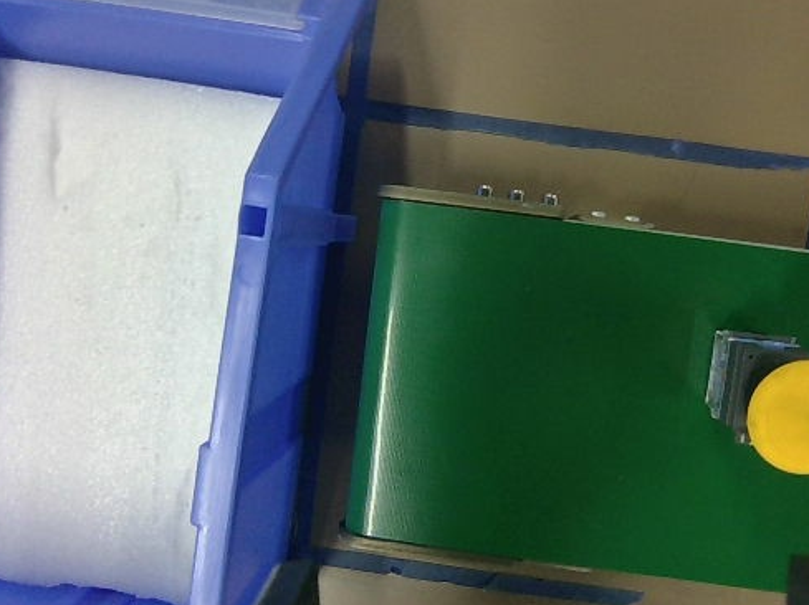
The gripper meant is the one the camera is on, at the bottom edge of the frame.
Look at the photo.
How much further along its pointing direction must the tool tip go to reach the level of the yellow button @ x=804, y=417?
4.1 in
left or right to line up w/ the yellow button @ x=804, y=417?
right
